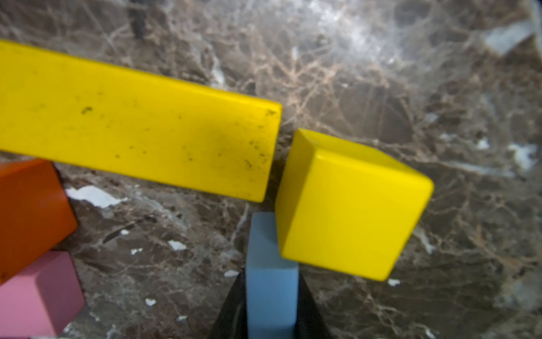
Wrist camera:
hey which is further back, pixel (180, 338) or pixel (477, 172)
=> pixel (180, 338)
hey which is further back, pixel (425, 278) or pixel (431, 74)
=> pixel (425, 278)
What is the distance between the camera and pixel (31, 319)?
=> about 8 cm
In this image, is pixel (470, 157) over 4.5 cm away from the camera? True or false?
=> true
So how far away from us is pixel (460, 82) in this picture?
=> about 7 cm
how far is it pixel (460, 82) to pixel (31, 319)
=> about 18 cm
